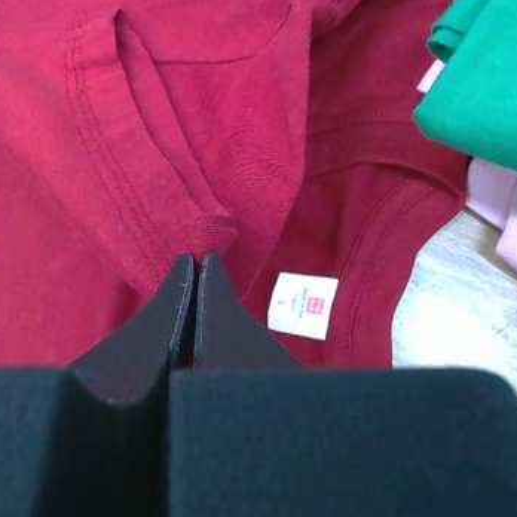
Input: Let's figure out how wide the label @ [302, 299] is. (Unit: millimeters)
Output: 24
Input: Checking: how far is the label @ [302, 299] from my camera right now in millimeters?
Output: 241
